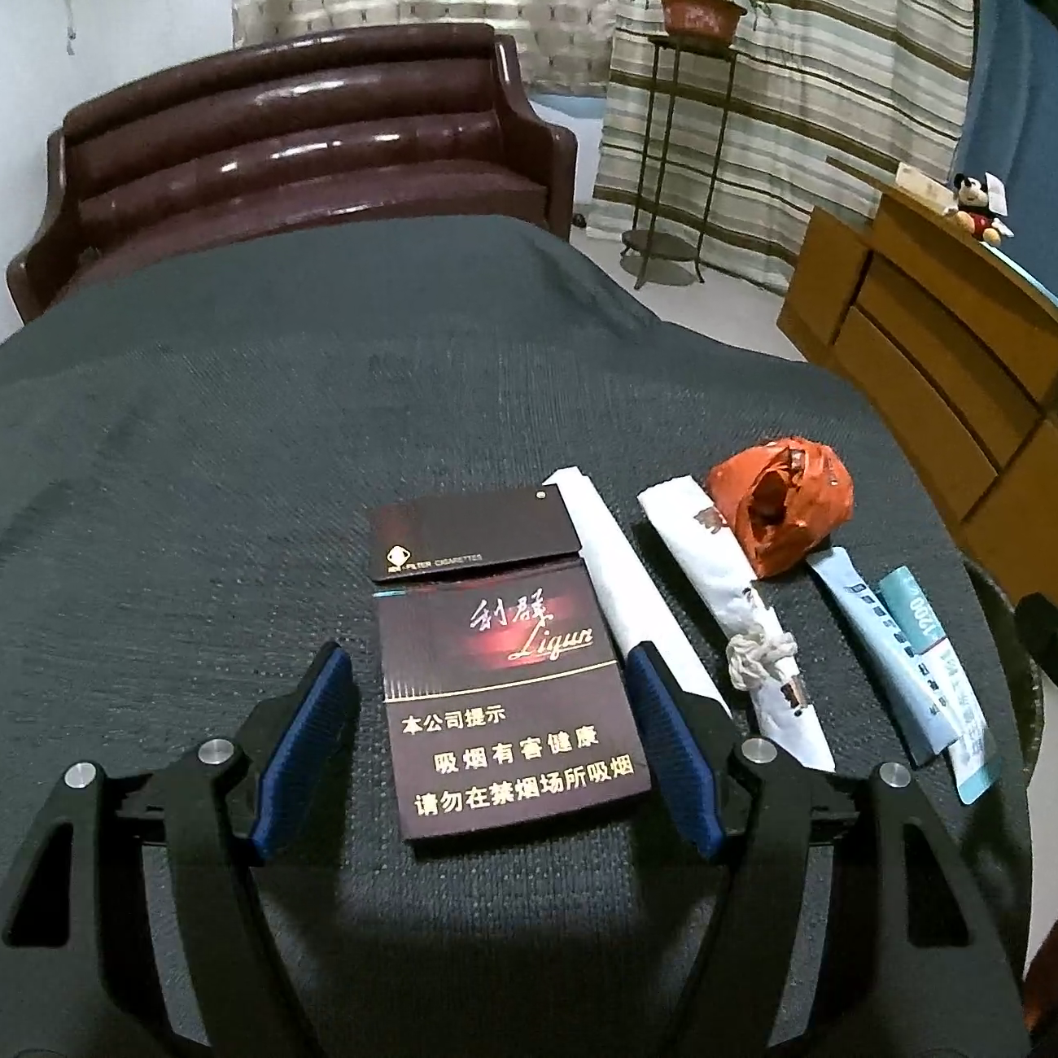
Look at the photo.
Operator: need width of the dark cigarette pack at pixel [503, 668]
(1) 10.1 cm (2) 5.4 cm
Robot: 2
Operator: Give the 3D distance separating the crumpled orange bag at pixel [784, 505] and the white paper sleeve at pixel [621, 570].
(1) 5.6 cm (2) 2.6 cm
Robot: 1
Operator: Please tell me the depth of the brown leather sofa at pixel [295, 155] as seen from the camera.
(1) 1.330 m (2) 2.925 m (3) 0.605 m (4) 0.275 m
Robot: 1
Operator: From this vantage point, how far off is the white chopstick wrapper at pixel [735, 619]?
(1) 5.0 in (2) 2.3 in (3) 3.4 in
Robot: 1
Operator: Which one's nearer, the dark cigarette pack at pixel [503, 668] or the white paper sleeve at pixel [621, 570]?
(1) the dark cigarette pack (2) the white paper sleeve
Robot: 1
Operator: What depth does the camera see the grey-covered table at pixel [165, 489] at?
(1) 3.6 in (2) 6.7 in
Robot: 2
